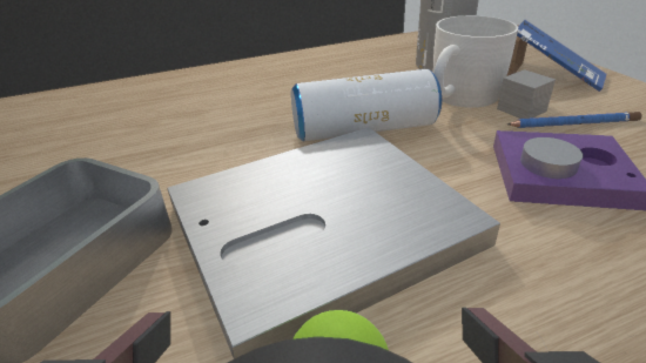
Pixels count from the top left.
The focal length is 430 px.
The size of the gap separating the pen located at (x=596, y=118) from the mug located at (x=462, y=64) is 0.05 m.
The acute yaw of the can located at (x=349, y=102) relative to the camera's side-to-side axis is 11 degrees.
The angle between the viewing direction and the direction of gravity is 55 degrees.
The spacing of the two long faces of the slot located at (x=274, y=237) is 0.02 m.
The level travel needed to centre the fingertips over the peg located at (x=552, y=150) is 0.25 m.
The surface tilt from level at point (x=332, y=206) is 0 degrees.
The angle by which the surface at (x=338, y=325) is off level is 10 degrees.
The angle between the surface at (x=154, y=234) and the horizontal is 90 degrees.
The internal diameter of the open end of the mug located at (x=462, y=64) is 0.08 m.
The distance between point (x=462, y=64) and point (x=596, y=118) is 0.14 m.
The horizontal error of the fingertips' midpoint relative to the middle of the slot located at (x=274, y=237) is 0.11 m.
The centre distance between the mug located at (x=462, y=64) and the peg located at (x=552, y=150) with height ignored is 0.17 m.
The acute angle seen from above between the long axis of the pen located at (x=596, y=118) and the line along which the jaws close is 2 degrees.
